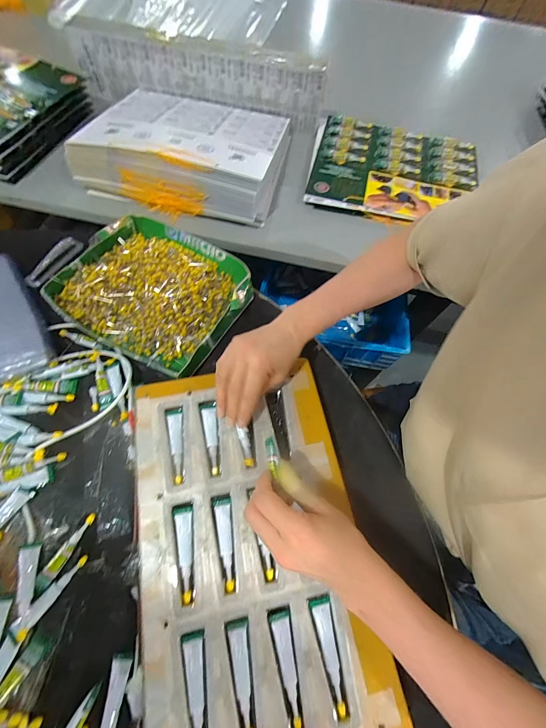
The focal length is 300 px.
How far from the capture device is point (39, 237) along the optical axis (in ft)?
1.767

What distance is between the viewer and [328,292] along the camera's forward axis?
36.1 cm

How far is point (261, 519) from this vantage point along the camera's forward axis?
0.863 feet

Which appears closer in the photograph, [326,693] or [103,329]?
[326,693]

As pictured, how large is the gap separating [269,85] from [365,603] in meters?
0.846

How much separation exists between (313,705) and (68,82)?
1011 millimetres

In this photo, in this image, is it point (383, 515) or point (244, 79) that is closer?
point (383, 515)

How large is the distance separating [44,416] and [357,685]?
0.451 metres

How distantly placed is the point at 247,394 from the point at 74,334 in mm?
289

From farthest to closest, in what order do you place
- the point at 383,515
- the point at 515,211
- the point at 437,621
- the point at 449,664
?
the point at 383,515 → the point at 437,621 → the point at 449,664 → the point at 515,211

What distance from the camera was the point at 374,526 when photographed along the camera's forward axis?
36.3 centimetres

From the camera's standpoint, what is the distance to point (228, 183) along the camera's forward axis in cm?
49.1

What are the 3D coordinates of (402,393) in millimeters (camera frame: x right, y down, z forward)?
(227, 52, 533)

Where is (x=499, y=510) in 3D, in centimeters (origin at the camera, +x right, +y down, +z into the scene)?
(15.2, 9.9, 20.4)

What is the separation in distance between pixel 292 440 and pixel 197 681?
9.20 inches

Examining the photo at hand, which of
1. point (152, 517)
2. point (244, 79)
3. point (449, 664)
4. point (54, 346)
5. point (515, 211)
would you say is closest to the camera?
point (515, 211)

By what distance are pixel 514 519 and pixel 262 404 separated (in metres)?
0.257

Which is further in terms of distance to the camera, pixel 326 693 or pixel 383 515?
pixel 383 515

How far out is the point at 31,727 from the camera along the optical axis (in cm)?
27.2

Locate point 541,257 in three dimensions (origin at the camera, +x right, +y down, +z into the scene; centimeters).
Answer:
(16.0, -6.3, 18.0)

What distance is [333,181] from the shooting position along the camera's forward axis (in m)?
0.615

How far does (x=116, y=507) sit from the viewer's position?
355 mm

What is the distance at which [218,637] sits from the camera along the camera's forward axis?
0.941 ft
